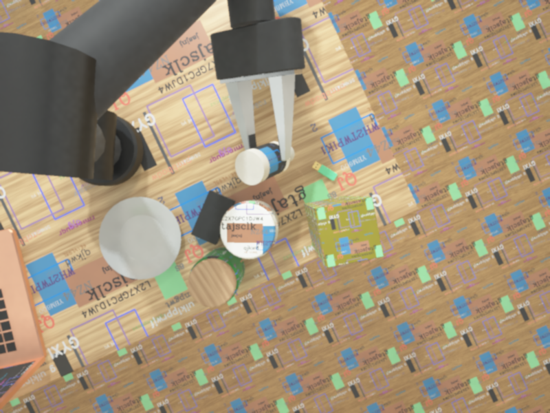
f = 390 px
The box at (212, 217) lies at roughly 65.9 centimetres from the camera.
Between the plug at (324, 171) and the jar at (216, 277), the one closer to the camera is the jar.
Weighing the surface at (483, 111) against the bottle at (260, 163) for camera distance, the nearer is the bottle at (260, 163).
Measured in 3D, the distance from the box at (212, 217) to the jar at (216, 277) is 12.8 centimetres.
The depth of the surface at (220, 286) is 56.6 centimetres.
